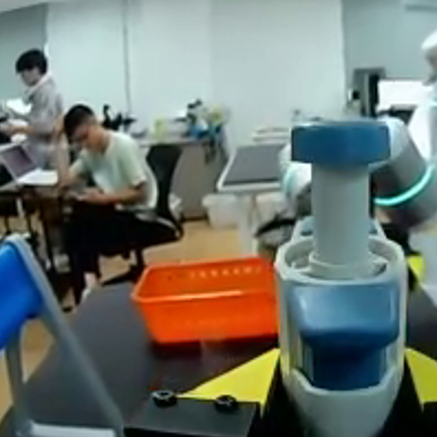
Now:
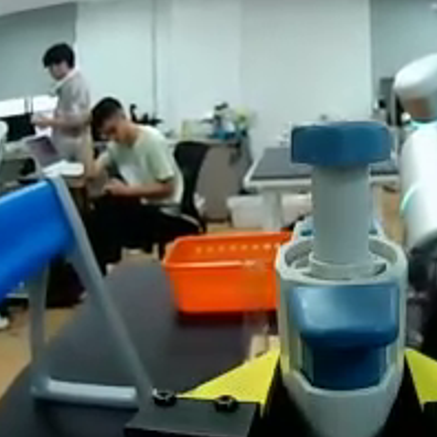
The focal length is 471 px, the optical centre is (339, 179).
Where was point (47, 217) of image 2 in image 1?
[14, 283]
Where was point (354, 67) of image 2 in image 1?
[326, 60]
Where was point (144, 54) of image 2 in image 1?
[115, 52]
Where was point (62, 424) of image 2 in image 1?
out of view
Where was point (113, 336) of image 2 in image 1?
[89, 385]
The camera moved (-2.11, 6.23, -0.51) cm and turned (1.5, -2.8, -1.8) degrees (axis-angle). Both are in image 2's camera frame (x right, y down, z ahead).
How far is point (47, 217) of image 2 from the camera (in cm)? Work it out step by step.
In image 1: (14, 283)
Lens distortion: too large to triangulate
Estimated depth ≈ 37.9 cm
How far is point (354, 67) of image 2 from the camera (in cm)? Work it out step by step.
In image 1: (326, 60)
Lens distortion: small
Without the rotation = (326, 60) rotated by (-1.5, 2.8, 1.8) degrees = (353, 73)
Shift in y = 73 - 67 = 6 px, too small to triangulate
Estimated depth ≈ 546.1 cm
